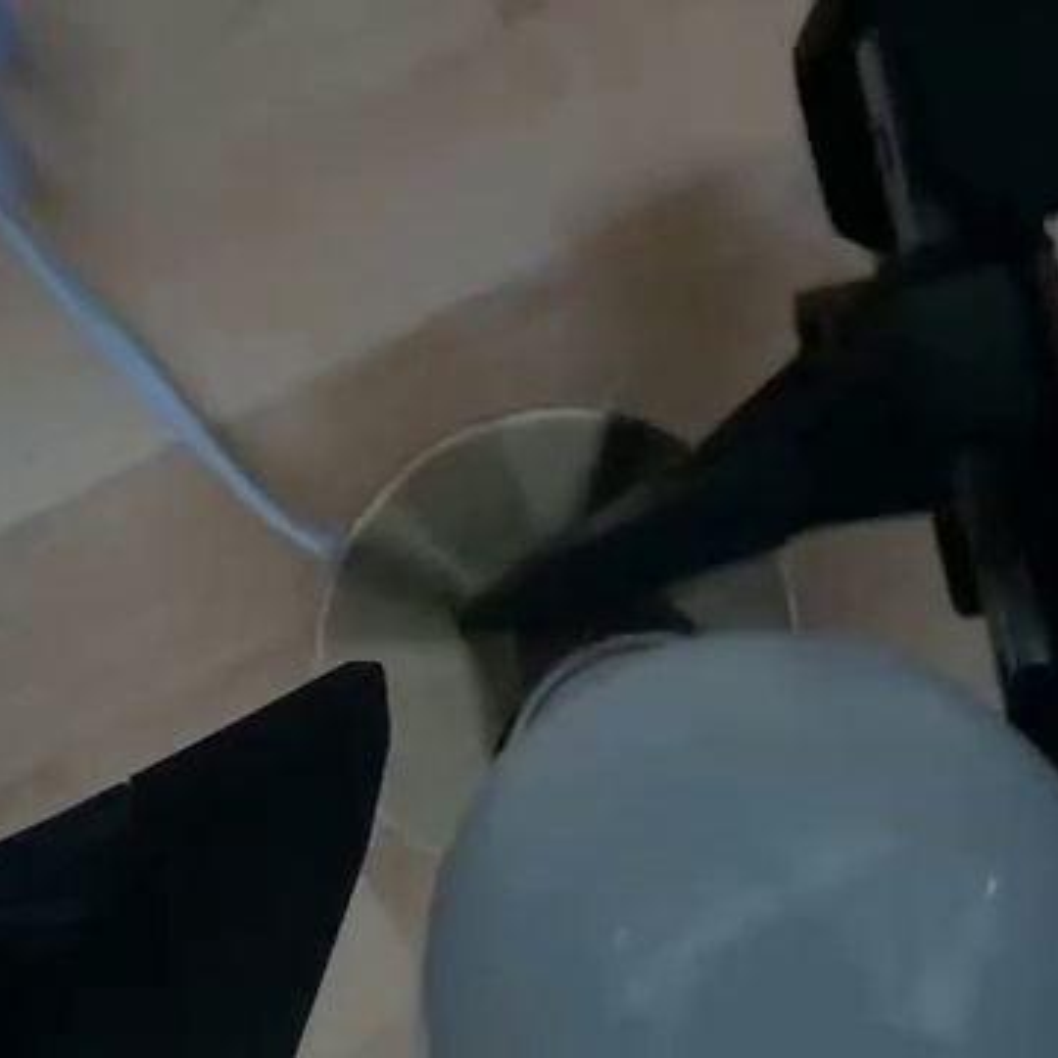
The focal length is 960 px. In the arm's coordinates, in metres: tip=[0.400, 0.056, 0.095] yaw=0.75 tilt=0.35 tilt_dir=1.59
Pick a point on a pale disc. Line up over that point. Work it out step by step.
Pale disc: at (489, 495)
Spot straight below the gripper: (548, 573)
Gap right in the picture: about -0.013 m
Gap up in the picture: about 0.017 m
Picture right, in the arm's axes = (cos(yaw), sin(yaw)) = (cos(0.75), sin(0.75)) = (0.732, 0.682)
Picture up, in the arm's axes = (-sin(yaw), cos(yaw)) = (-0.682, 0.732)
Move = gap right * picture right + gap up * picture up = -0.013 * (0.732, 0.682) + 0.017 * (-0.682, 0.732) = (-0.021, 0.004) m
New position = tip + move = (0.400, 0.056) + (-0.021, 0.004) = (0.379, 0.060) m
Distance to move = sqrt((-0.021)^2 + 0.004^2) = 0.021 m
Lined up before the move (within 0.02 m)? 0.021 >= 0.02, so no
